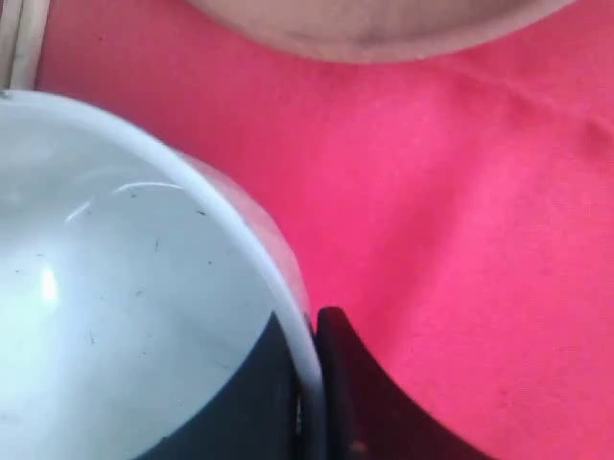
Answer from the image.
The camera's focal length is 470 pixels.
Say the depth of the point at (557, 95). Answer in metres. Roughly 0.111 metres from the viewpoint.
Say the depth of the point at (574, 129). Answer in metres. Roughly 0.112 metres from the viewpoint.
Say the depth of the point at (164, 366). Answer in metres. Roughly 0.151 metres from the viewpoint.
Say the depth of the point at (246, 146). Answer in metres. Roughly 0.137 metres from the viewpoint.
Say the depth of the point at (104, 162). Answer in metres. Roughly 0.132 metres from the viewpoint.
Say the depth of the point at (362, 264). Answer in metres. Roughly 0.137 metres from the viewpoint.
